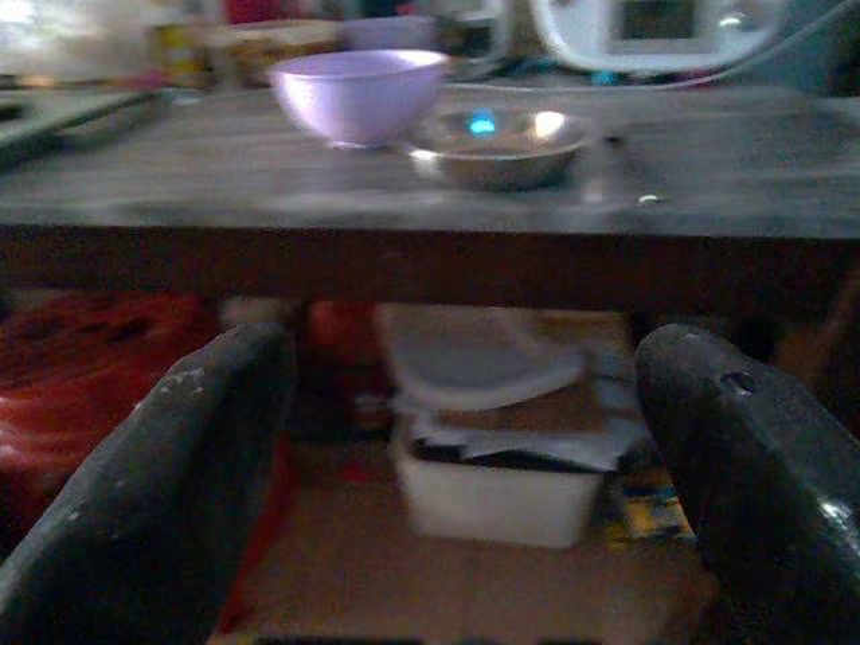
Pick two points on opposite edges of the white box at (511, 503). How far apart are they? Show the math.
True span: about 30.6 cm
Opposite edges: (398, 473), (586, 524)
Span in pixels = sqrt((586 - 398)^2 + (524 - 473)^2) = 195 px
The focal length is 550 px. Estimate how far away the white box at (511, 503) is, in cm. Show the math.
Depth = focal length * true span / span in pixels = 550 * 30.6 / 195 = 86.3 cm
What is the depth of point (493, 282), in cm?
36.0
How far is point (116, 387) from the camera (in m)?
0.594
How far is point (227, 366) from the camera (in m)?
0.075
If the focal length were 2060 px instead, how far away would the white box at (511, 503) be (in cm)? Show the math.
Depth = focal length * true span / span in pixels = 2060 * 30.6 / 195 = 323.3 cm
